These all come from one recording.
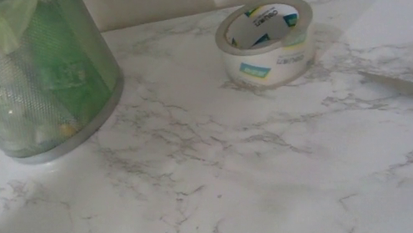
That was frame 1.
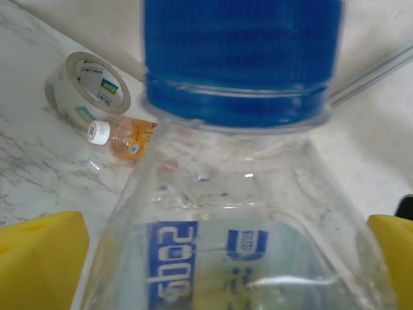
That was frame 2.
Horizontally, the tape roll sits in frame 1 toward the right.
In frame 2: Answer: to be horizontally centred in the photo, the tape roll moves right.
